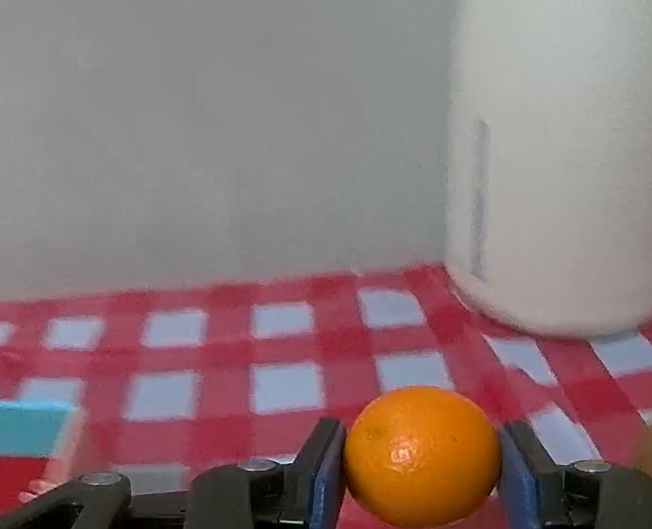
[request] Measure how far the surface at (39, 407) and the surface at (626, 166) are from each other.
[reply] It comes to 9.5 inches.
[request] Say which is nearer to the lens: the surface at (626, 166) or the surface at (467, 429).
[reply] Pretty sure it's the surface at (467, 429).
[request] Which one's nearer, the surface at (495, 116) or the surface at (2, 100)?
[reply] the surface at (495, 116)
